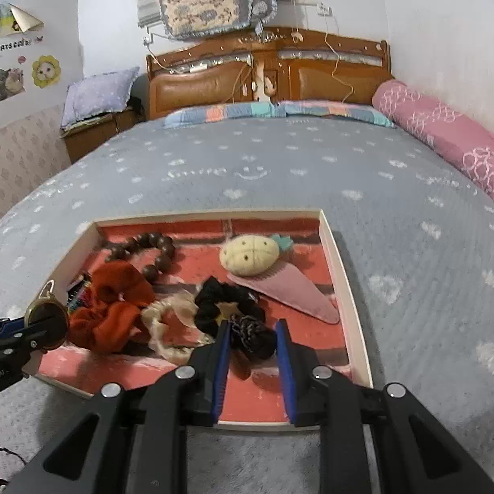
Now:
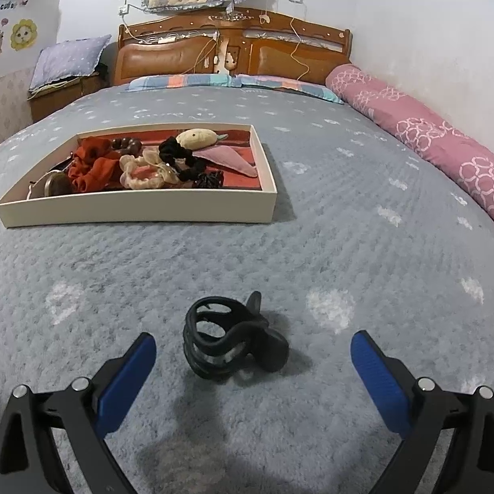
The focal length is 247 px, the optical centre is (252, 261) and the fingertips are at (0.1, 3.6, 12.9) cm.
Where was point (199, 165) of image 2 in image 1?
[261, 314]
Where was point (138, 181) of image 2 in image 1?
[175, 351]
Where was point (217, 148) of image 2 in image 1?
[281, 275]
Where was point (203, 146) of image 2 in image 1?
[260, 271]
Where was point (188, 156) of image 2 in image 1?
[241, 300]
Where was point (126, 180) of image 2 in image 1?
[158, 349]
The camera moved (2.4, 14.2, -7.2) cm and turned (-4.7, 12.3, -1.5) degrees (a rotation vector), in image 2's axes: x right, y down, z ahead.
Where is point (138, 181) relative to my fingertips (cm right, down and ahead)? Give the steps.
Match in image 1: (175, 351)
Lens distortion: too large to triangulate
Estimated depth ≈ 23.9 cm
Right of the camera ≈ -12.4 cm
Down from the camera ≈ -8.8 cm
Offset = (right, down, depth) - fingertips = (-12.4, -8.8, 23.9) - (0.1, 3.6, 12.9) = (-12.5, -12.4, 11.0) cm
Between the fingers? no
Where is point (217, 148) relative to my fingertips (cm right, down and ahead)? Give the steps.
Match in image 1: (281, 275)
Lens distortion: too large to triangulate
Estimated depth ≈ 29.7 cm
Right of the camera ≈ -4.6 cm
Down from the camera ≈ -14.7 cm
Offset = (right, down, depth) - fingertips = (-4.6, -14.7, 29.7) - (0.1, 3.6, 12.9) = (-4.7, -18.3, 16.8) cm
Between the fingers? no
